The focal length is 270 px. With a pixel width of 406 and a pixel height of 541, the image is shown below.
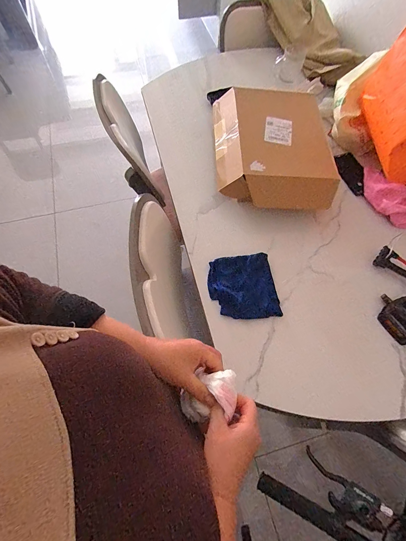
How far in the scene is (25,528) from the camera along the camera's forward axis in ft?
0.48

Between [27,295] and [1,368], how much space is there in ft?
0.54

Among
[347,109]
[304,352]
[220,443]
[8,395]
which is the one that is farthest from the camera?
[347,109]

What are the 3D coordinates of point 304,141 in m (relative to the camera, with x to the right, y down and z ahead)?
(0.305, -0.389, 0.812)

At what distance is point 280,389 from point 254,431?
23.7 cm

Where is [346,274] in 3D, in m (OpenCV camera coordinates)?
(0.358, 0.010, 0.676)

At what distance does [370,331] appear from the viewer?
622 millimetres

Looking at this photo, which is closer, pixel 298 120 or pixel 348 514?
pixel 348 514

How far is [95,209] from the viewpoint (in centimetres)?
168.7

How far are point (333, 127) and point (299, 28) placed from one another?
0.48 metres

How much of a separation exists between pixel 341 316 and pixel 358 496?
13.19 inches

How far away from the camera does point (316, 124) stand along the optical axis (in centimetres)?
79.9

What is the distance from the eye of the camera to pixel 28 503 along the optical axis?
0.503ft

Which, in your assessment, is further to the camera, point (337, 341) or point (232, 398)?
point (337, 341)

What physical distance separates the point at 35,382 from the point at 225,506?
256mm

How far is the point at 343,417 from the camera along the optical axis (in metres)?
0.54

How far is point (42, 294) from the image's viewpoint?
0.35 meters

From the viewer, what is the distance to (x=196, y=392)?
37.9 cm

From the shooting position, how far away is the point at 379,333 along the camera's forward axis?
61.7 cm

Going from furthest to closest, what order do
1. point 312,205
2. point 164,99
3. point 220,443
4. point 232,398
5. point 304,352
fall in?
point 164,99 → point 312,205 → point 304,352 → point 232,398 → point 220,443

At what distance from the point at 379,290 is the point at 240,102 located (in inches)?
25.78

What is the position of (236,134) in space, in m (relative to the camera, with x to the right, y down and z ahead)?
(0.094, -0.376, 0.747)
